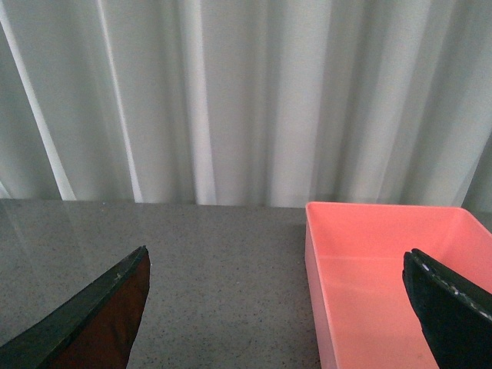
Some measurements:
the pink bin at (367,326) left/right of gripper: right
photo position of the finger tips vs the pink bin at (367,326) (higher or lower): higher
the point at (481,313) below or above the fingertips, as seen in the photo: below
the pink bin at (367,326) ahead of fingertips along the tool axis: 7.5 in
